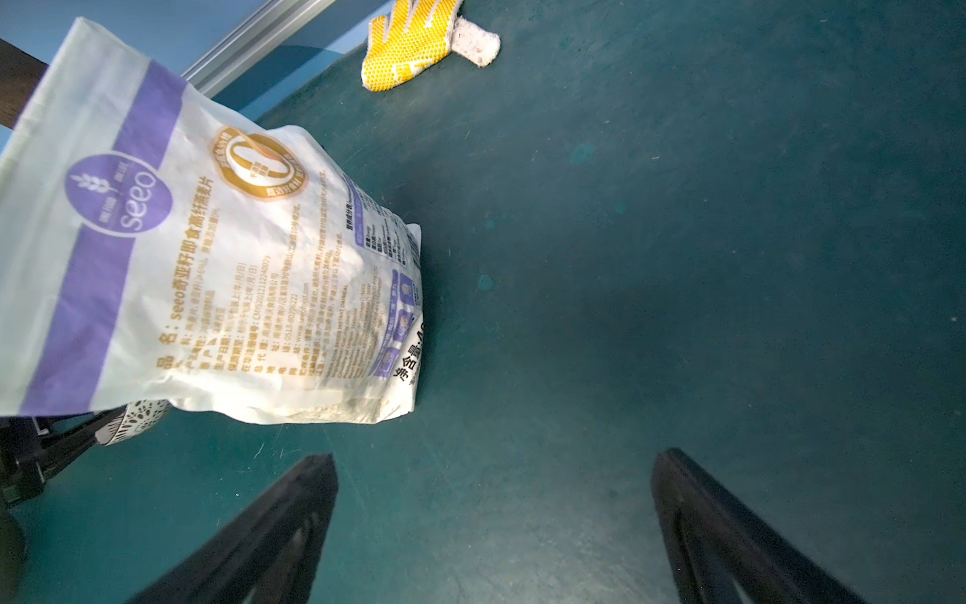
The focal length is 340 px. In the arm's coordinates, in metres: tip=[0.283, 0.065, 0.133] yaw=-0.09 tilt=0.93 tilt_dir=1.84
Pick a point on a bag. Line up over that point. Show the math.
Bag: pixel (209, 278)
Where the gripper would land: (572, 459)
Gap right in the image ≈ -0.119 m
Gap up in the image ≈ 0.069 m
Image right, in the arm's axes = (cos(yaw), sin(yaw)) = (cos(-0.09), sin(-0.09)) = (0.996, -0.090)
Image up, in the arm's axes = (-sin(yaw), cos(yaw)) = (0.090, 0.996)
Move = gap right * image right + gap up * image up = -0.119 * (0.996, -0.090) + 0.069 * (0.090, 0.996) = (-0.112, 0.079) m
New position = tip + move = (0.283, 0.065) + (-0.112, 0.079) = (0.171, 0.144) m
Distance to move = sqrt((-0.112)^2 + 0.079^2) = 0.137 m
Lined up before moving (within 0.02 m)? 0.137 >= 0.02, so no
